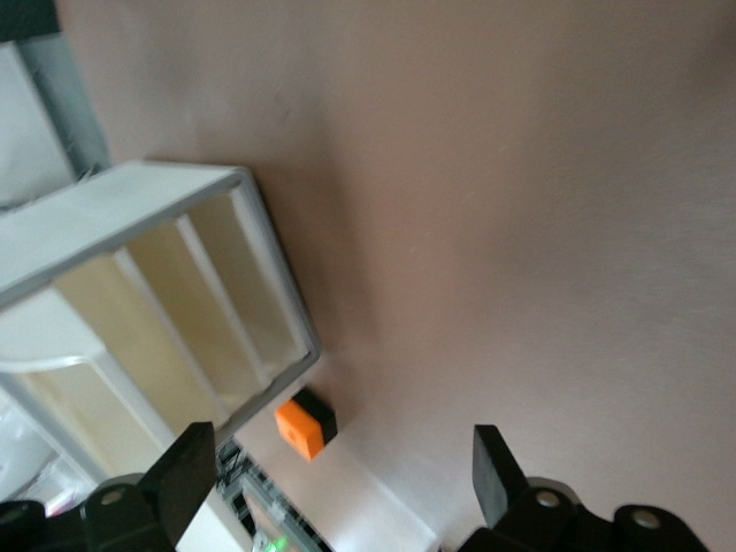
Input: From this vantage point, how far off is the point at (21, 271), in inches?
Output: About 14.8 inches.
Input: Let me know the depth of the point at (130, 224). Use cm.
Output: About 41.0 centimeters.
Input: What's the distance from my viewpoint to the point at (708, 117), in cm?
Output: About 19.4 centimeters.
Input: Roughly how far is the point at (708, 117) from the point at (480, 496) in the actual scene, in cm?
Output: About 18.8 centimeters.
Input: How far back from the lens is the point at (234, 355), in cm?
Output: About 56.1 centimeters.
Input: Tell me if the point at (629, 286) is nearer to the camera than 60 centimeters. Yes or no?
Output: Yes.
